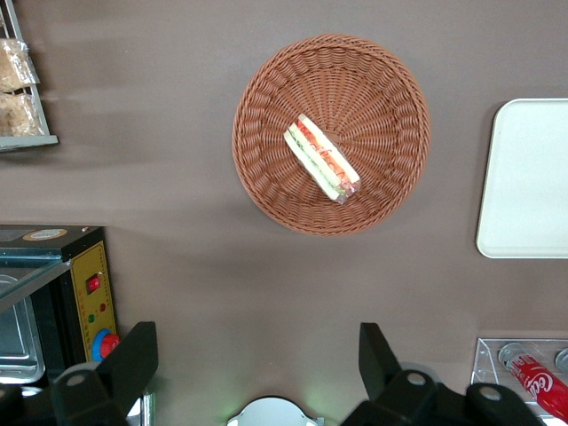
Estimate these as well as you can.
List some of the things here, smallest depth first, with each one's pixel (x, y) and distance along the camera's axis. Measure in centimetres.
- wrapped sandwich: [321, 159], 48.4 cm
- black toaster oven: [57, 310], 51.6 cm
- brown wicker basket: [368, 103], 53.5 cm
- red soda bottle: [548, 391], 55.1 cm
- metal baking tray: [21, 360], 58.0 cm
- white tray: [524, 205], 58.3 cm

